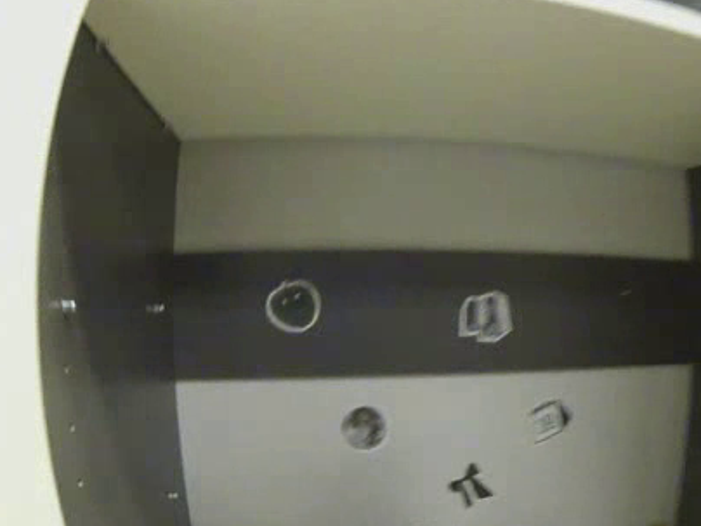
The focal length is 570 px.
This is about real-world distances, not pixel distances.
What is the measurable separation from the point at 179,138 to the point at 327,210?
154 mm

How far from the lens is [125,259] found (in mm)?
338

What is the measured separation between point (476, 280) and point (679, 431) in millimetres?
278

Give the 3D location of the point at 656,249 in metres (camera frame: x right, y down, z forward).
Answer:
(0.296, -0.026, 0.486)

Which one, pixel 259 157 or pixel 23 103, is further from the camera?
pixel 259 157

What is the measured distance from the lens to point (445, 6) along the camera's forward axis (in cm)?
26.8

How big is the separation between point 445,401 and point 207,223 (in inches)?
10.72

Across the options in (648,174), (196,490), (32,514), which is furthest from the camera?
(648,174)

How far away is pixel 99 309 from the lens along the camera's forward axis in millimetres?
291

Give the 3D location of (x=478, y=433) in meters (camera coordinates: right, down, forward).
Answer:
(0.112, 0.169, 0.457)

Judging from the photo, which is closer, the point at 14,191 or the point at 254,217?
the point at 14,191

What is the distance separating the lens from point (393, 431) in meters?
0.455

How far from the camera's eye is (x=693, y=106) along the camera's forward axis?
351 mm

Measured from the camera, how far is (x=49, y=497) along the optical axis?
0.549ft

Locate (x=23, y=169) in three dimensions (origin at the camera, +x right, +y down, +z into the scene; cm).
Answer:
(-11.8, -4.4, 17.4)

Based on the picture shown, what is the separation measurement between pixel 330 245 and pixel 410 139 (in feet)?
0.429

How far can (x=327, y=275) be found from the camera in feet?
1.543

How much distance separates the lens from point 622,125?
0.414m

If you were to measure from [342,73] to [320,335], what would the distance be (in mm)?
240

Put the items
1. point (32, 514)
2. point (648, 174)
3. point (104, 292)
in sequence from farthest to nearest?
point (648, 174) > point (104, 292) > point (32, 514)

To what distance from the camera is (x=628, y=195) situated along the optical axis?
493 millimetres

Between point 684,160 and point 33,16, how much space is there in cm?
54.2
